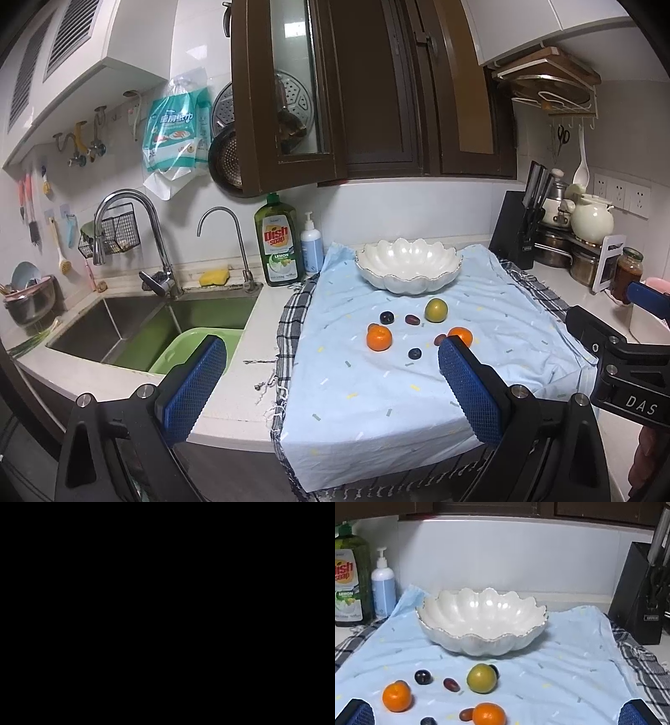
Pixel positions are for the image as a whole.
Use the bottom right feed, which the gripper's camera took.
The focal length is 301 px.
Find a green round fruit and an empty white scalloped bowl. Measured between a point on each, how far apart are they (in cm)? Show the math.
Green round fruit: at (481, 678), depth ≈ 46.4 cm
Empty white scalloped bowl: at (483, 621), depth ≈ 73.1 cm
Difference in the image plane ≈ 8.2 cm
Depth difference = 73.1 − 46.4 = 26.7 cm
Straight-line distance = √(difference in the image plane² + depth difference²) = √(8.2² + 26.7²) = 27.9 cm
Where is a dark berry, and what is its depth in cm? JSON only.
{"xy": [428, 723], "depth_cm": 38.9}
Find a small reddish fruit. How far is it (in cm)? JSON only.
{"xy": [467, 715], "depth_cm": 41.1}
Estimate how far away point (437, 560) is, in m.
0.756
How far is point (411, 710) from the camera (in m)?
0.426
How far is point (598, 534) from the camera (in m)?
0.749
